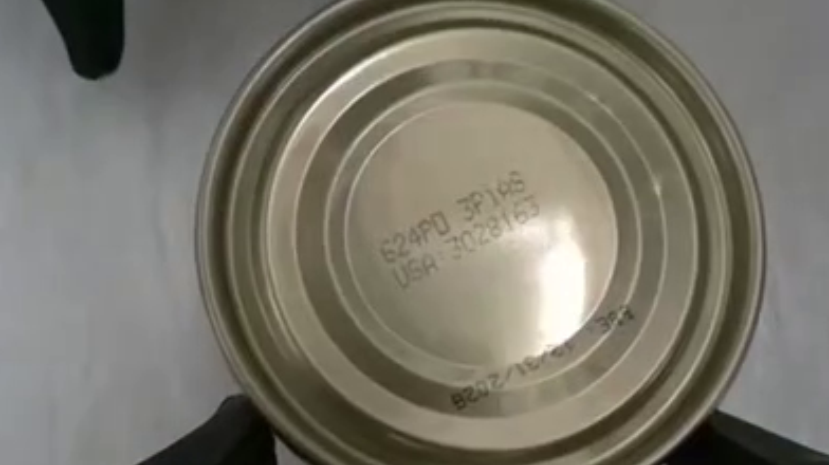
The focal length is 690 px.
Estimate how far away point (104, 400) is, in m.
0.137
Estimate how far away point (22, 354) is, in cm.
13.8
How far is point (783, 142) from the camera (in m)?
0.153
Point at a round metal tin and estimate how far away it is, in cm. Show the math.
Position in the image: (481, 208)
Endpoints: (214, 141), (747, 341)
Size in pixels = √((747 - 214)² + (341 - 141)²) = 569 px
Real size ≈ 7.5 cm
Distance = focal length × real size / size in pixels = 690 × 7.5 / 569 = 9.1 cm
